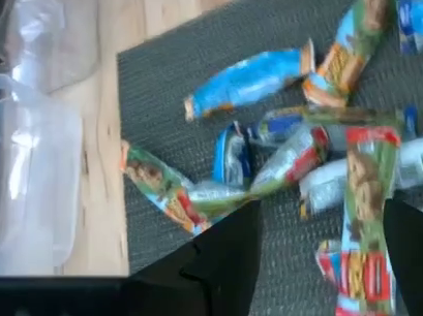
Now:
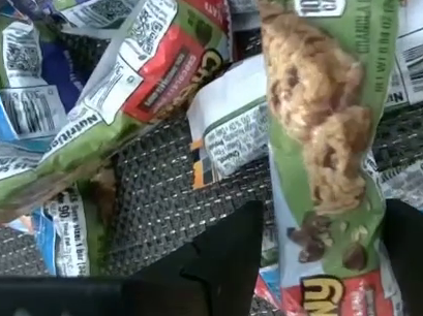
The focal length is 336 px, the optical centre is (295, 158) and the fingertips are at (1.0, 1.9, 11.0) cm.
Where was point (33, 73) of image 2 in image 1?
[236, 157]
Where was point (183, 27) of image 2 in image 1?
[312, 147]
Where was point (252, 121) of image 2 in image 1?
[333, 187]
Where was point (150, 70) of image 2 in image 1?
[297, 161]
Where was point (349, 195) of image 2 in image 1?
[371, 215]
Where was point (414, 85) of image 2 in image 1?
[403, 180]
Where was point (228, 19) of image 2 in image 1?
[327, 146]
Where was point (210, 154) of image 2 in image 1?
[311, 200]
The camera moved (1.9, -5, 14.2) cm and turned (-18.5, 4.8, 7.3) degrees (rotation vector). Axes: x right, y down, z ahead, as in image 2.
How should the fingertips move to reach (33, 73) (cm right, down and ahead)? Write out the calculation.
Same point in image 1: (236, 157)
Lens distortion: small
Corrected for the turn = (236, 157) rotated by (18.5, -4.8, -7.3) degrees = (196, 54)
Shift in x = 196 - 33 = 163 px
Pixels from centre = 196 - 295 = -99 px
Depth = (focal length * move right - pixels from centre * move ahead) / shift = (336 * 1.9 - (-99) * 14.2) / 163 = (638.4 - (-1405.8)) / 163 = 2044.2 / 163 = 12.5 cm
Right of the camera ~ -9.9 cm
Down from the camera ~ -3.2 cm
From the fingertips = (right, down, depth) - fingertips = (-9.9, -3.2, 12.5) - (1.0, 1.9, 11.0) = (-10.9, -5.1, 1.5) cm
Between the fingers? no
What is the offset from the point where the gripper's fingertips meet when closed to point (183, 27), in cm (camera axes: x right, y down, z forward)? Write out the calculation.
Same point in image 1: (312, 147)
Lens distortion: small
Corrected for the turn = (312, 147) rotated by (18.5, -4.8, -7.3) degrees = (275, 33)
Shift in x = 275 - 183 = 92 px
Pixels from centre = 275 - 295 = -20 px
Depth = (focal length * move right - pixels from centre * move ahead) / shift = (336 * 1.9 - (-20) * 14.2) / 92 = (638.4 - (-284)) / 92 = 922.4 / 92 = 10.0 cm
Right of the camera = (x - centre x) * depth / focal length = (183 - 295) * 10.0 / 336 = -3.3 cm
Down from the camera = (y - centre y) * depth / focal length = (27 - 158) * 10.0 / 336 = -3.9 cm
From the fingertips = (right, down, depth) - fingertips = (-3.3, -3.9, 10.0) - (1.0, 1.9, 11.0) = (-4.3, -5.8, -1.0) cm
Between the fingers? no
